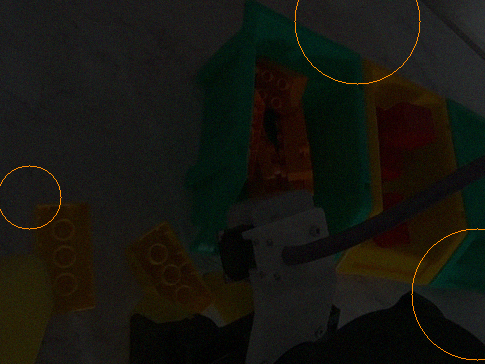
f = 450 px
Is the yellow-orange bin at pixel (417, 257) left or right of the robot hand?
Right

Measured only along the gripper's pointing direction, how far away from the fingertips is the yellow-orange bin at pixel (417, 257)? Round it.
23 cm

